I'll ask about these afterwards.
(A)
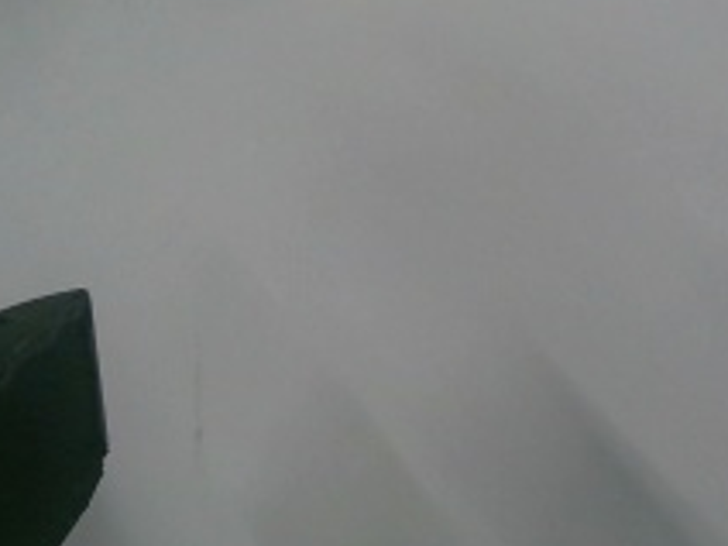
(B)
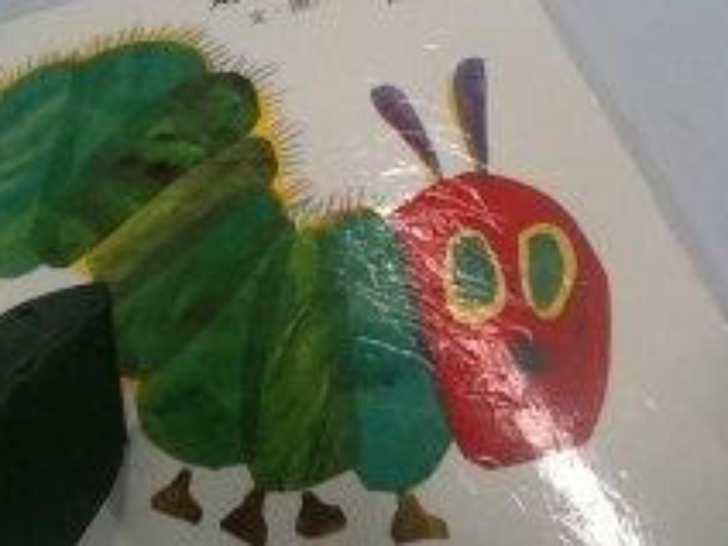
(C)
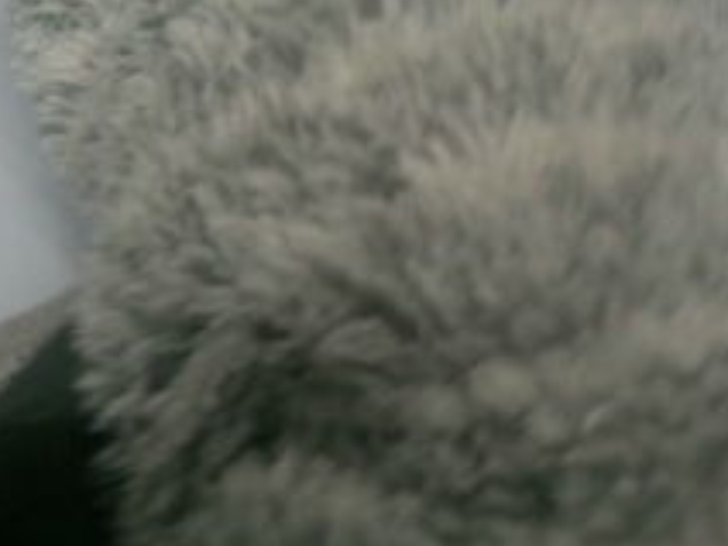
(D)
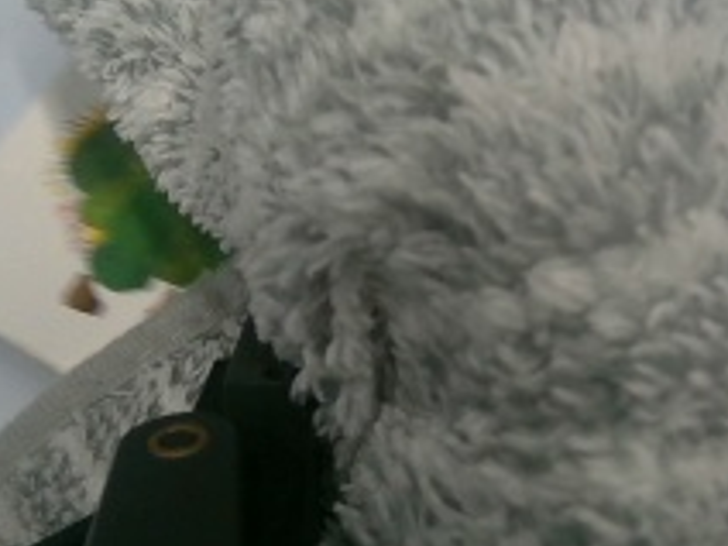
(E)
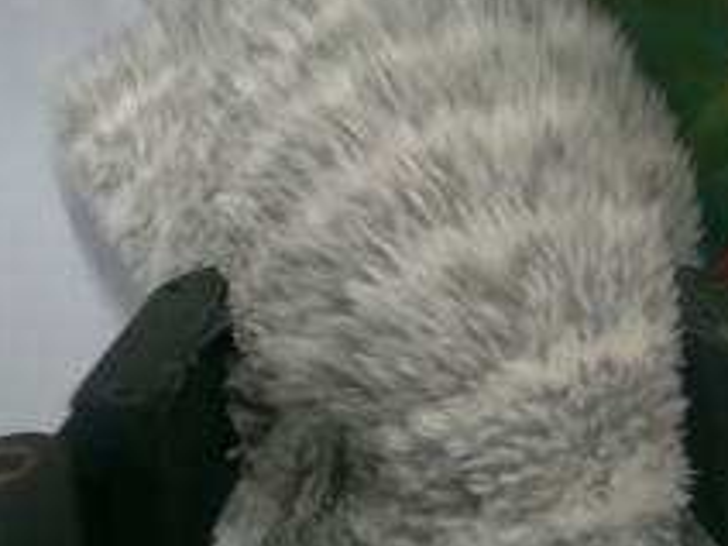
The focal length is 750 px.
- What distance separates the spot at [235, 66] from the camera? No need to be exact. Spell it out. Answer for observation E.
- three inches
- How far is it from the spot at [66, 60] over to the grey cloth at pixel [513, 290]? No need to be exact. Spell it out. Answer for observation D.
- five inches
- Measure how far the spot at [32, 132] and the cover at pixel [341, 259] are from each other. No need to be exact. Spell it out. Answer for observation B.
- three inches
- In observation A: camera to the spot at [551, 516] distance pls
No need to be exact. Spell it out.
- five inches
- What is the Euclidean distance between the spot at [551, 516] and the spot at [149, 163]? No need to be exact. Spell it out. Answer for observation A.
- four inches
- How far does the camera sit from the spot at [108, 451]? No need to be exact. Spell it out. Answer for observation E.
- three inches
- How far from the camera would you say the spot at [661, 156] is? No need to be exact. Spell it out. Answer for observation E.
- four inches
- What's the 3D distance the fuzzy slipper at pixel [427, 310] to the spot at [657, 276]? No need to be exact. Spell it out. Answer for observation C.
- one inch
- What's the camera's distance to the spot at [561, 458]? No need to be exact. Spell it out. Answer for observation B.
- three inches
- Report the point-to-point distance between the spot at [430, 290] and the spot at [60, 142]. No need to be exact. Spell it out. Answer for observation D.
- four inches
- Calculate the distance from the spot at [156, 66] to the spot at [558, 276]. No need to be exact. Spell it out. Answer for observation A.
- four inches
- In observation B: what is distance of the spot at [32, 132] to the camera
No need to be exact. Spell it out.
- five inches
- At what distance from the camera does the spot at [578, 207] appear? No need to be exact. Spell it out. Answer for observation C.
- three inches
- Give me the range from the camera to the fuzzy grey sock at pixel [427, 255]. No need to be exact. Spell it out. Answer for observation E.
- three inches
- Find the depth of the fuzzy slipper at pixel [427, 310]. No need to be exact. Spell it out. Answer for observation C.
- three inches
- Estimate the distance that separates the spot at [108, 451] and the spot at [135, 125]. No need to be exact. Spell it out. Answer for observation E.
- two inches
